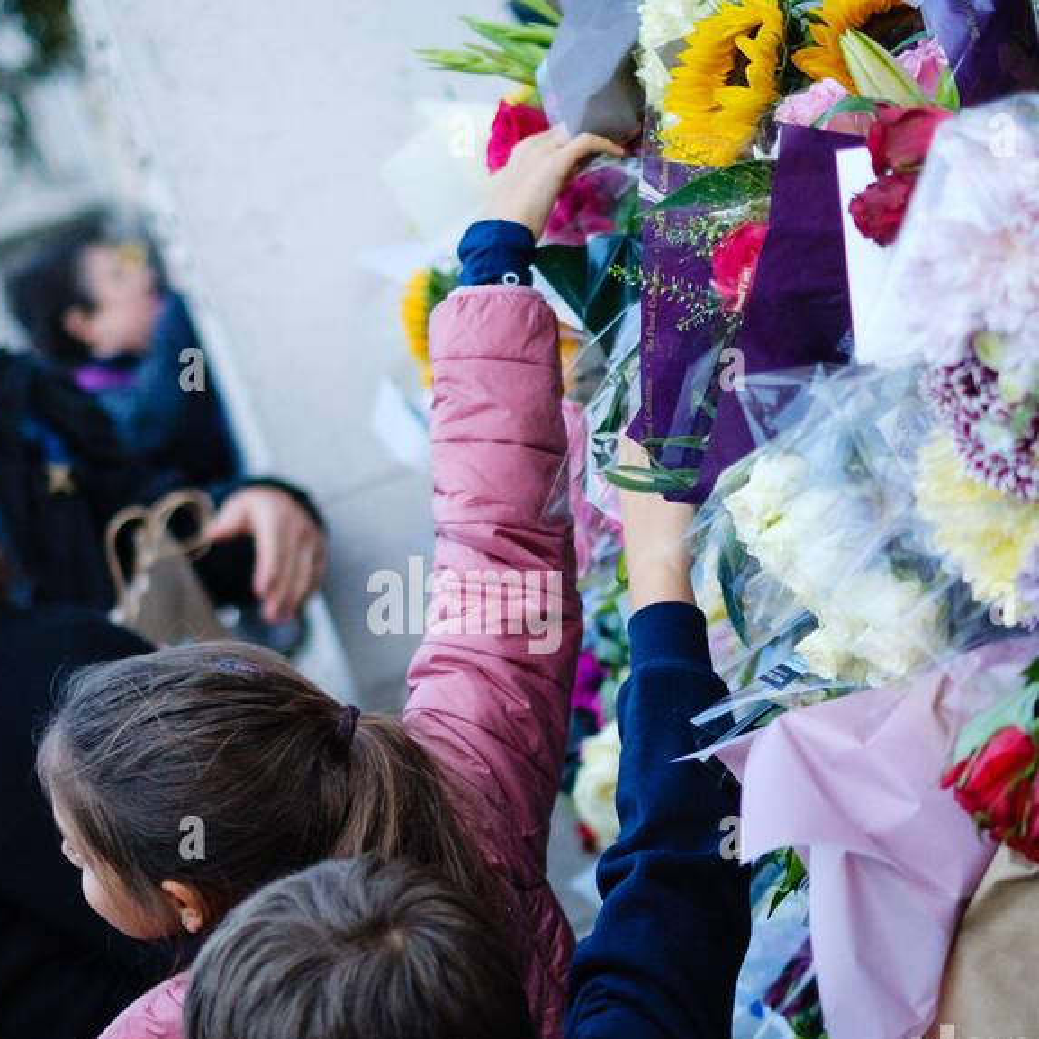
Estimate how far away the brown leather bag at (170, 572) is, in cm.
344.9
